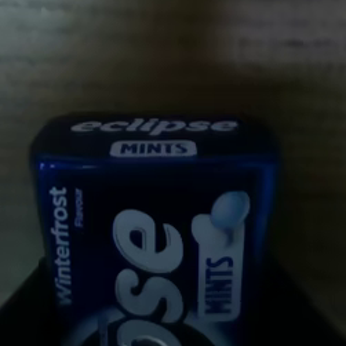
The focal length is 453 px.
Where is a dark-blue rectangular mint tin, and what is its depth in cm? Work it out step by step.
Pixel: (155, 233)
Opposite edges: (43, 235), (265, 235)
Size in pixels = 265 - 43 = 222 px
Physical size ≈ 3.4 cm
Depth = focal length × physical size / size in pixels = 453 × 3.4 / 222 = 6.9 cm
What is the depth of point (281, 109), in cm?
8.8
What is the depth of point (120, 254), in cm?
6.8
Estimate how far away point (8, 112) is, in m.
0.089
